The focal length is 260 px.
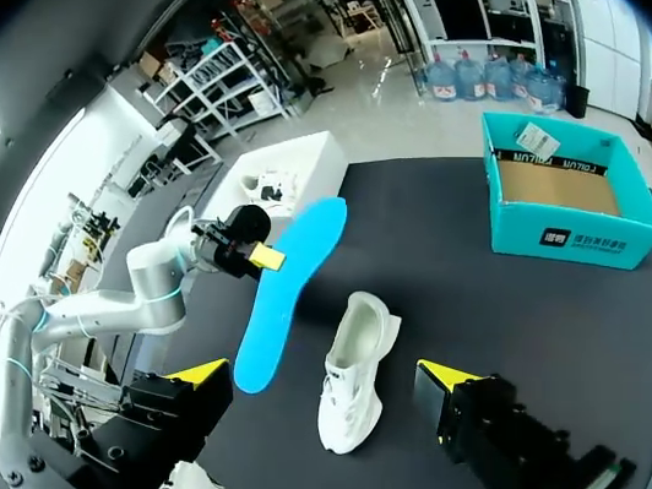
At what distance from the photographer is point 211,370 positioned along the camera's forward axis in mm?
83

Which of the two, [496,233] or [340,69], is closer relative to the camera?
[496,233]

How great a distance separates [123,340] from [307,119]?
9.751 feet

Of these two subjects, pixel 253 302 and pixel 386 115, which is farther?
pixel 386 115

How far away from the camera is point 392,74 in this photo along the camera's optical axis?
9.321 feet

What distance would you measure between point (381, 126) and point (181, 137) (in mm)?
2594

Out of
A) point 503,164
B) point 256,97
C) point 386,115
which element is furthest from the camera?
point 256,97

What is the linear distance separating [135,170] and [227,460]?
14.953 ft

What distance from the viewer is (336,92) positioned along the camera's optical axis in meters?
3.134

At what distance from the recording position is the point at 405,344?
0.434m

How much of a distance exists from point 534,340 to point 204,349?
81.6cm

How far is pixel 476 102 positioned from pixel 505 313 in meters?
2.404

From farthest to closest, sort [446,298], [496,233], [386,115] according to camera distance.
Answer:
[386,115] > [446,298] > [496,233]

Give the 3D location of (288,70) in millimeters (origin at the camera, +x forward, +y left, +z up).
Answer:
(2982, 506, 2456)

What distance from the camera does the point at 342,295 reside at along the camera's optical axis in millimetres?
550

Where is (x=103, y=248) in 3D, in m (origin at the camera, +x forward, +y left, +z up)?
(2.519, 3.001, 0.050)

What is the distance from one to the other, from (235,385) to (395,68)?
12.917ft

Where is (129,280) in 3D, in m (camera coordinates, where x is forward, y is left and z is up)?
(1.211, 1.187, -0.180)

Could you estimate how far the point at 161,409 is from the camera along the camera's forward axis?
5.5cm

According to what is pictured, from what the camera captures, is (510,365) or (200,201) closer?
(510,365)

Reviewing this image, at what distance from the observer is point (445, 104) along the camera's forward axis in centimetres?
203.8

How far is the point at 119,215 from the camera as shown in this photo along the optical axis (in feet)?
9.661

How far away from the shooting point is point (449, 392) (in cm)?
7.0
